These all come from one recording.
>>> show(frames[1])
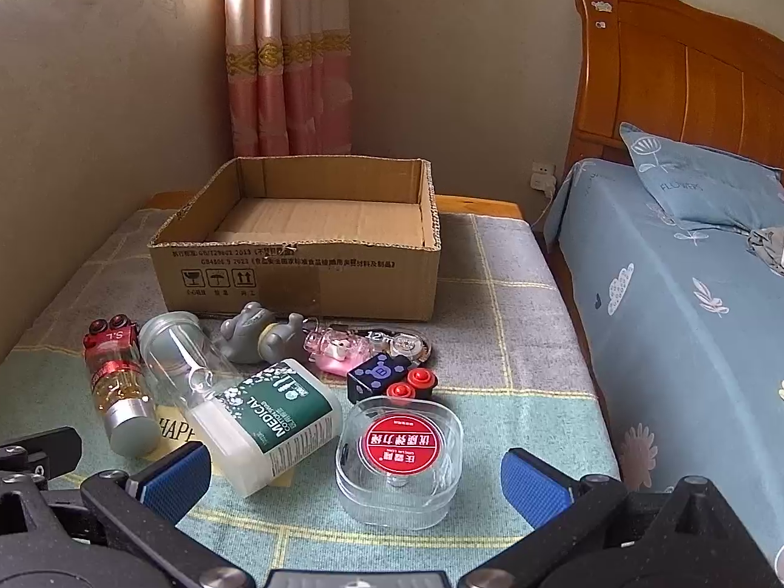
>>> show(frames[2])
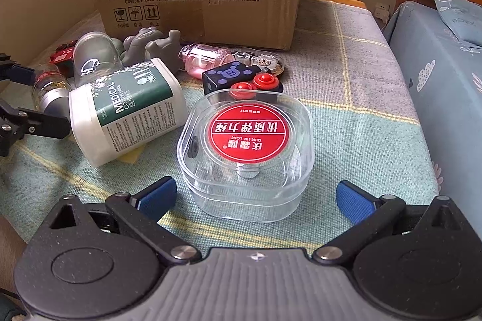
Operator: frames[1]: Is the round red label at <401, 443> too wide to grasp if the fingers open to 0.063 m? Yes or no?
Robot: no
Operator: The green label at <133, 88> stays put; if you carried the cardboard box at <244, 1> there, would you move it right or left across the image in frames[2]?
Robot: left
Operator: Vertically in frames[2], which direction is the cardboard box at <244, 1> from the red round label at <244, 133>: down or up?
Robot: up
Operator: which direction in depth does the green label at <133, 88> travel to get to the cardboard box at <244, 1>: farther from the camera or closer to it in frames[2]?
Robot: farther
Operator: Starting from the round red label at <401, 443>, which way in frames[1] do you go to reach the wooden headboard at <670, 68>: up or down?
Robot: up
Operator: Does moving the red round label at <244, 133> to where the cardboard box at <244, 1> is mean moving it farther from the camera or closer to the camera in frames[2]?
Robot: farther
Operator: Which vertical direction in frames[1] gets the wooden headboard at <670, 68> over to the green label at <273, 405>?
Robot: down
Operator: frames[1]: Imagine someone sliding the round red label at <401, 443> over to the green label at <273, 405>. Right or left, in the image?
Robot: left
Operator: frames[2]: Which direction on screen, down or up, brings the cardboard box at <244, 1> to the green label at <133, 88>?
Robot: down
